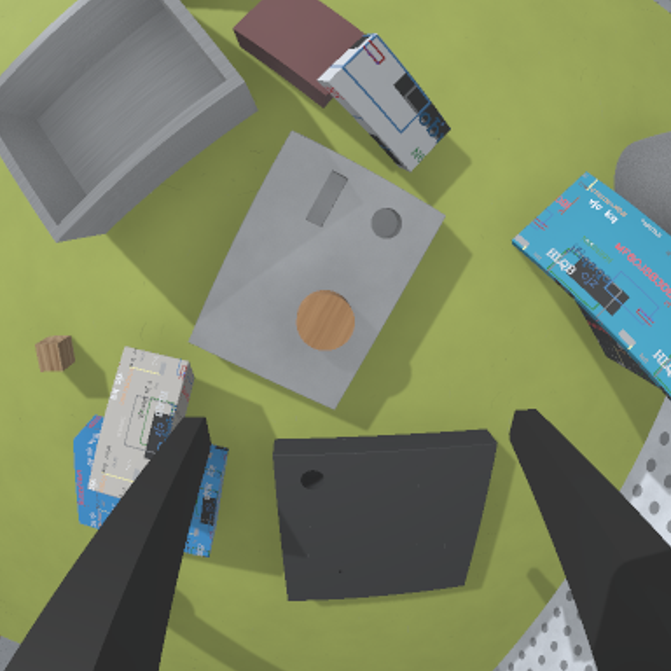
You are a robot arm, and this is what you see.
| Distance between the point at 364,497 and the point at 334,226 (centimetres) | 21.7 cm |
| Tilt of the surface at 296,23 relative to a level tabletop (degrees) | 0 deg |
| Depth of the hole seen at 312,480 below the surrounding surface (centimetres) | 2.0 cm |
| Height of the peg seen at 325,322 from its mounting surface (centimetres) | 1.5 cm |
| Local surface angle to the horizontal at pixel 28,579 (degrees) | 0 deg |
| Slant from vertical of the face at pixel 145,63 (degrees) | 90 deg |
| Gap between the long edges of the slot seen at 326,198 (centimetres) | 1.2 cm |
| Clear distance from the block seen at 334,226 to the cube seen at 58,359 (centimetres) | 11.1 cm |
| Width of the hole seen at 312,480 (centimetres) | 2.0 cm |
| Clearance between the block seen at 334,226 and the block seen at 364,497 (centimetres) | 3.6 cm |
